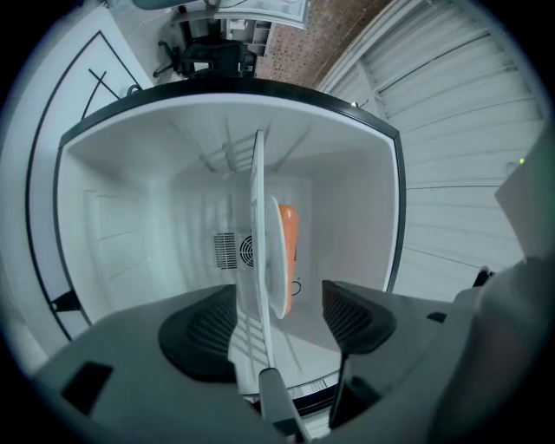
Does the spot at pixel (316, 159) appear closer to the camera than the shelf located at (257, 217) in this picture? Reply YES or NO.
NO
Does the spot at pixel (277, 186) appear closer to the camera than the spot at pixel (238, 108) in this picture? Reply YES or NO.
NO
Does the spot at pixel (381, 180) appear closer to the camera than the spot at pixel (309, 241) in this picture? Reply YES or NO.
YES
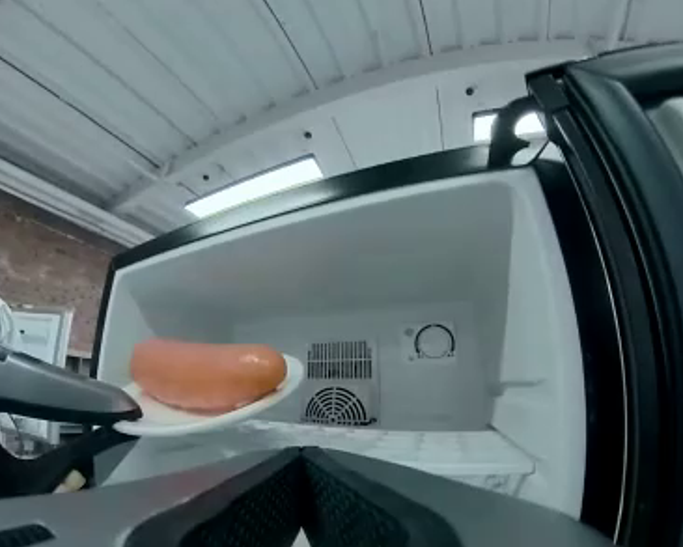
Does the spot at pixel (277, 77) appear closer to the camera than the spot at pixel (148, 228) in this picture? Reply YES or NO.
YES
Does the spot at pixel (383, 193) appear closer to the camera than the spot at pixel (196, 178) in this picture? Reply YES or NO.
YES
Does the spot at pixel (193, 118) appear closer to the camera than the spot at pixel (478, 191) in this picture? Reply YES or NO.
NO
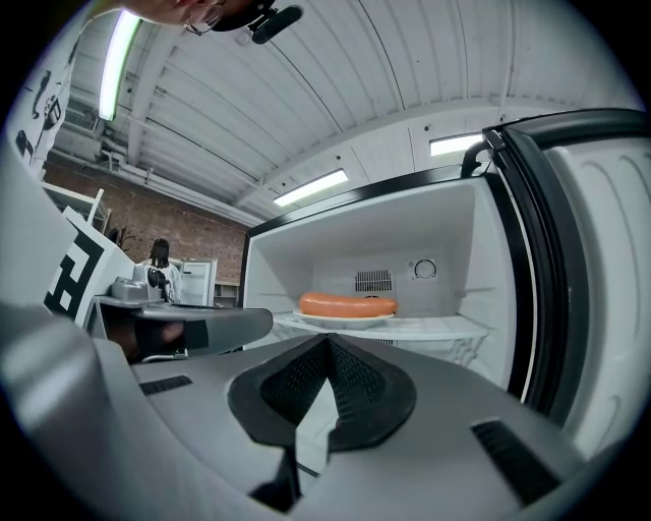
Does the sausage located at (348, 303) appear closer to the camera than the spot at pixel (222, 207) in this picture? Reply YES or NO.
YES
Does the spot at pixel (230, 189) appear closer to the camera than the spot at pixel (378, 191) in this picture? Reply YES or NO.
NO
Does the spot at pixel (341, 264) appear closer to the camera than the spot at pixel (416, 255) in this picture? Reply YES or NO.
NO
